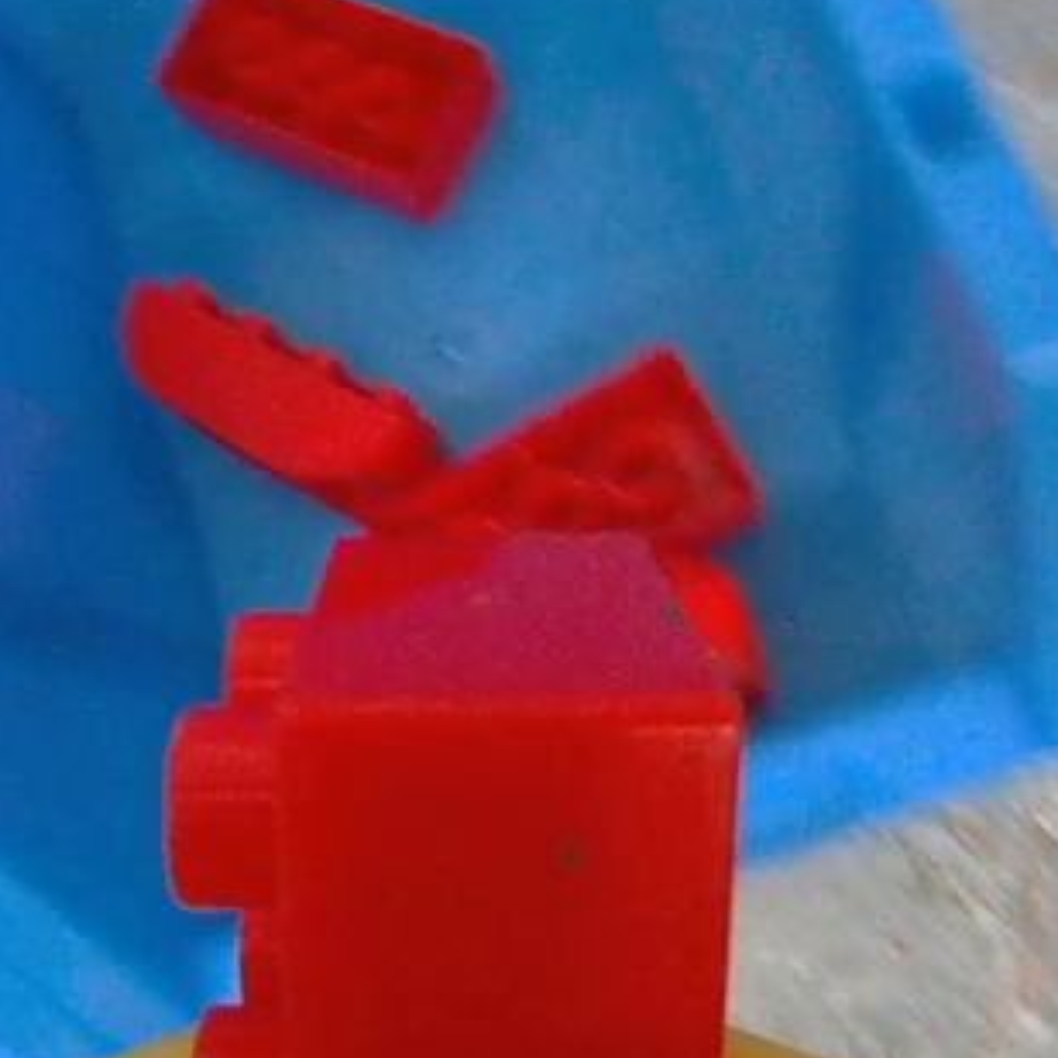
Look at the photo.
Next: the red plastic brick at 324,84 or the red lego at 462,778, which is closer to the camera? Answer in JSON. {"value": "red lego"}
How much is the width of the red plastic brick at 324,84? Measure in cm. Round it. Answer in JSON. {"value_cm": 3}
